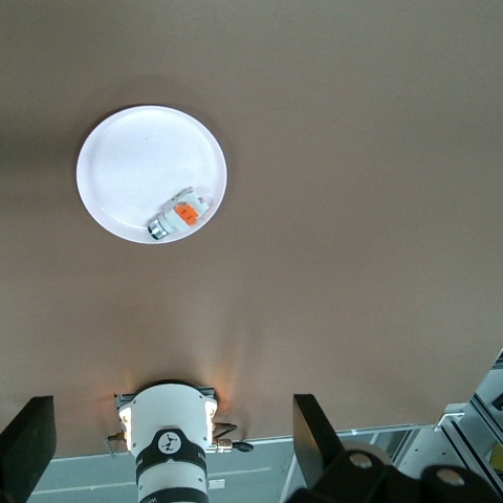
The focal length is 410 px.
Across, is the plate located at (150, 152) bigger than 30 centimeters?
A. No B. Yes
A. No
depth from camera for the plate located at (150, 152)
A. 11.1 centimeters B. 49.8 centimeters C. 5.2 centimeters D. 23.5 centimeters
B. 49.8 centimeters
